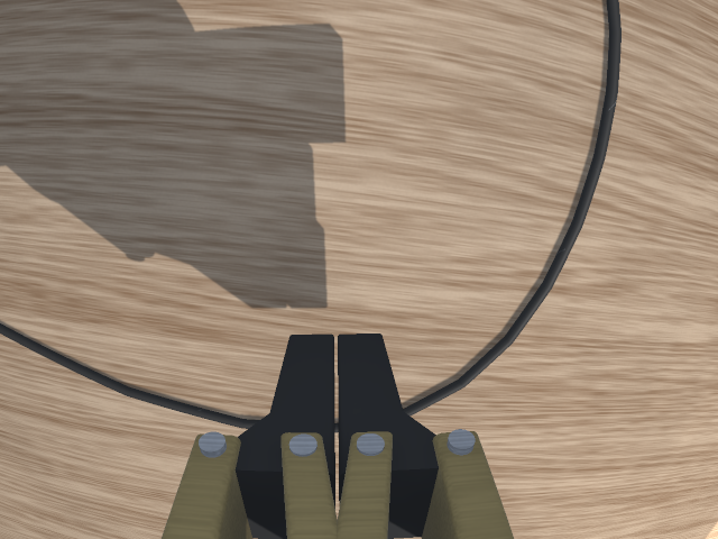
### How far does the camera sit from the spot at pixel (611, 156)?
around 11.6 centimetres

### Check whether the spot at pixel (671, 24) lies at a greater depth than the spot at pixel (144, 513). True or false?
false

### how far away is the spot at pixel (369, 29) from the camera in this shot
around 10.1 centimetres

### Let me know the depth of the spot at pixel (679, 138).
around 11.4 centimetres

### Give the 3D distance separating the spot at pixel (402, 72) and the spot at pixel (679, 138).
around 8.2 centimetres

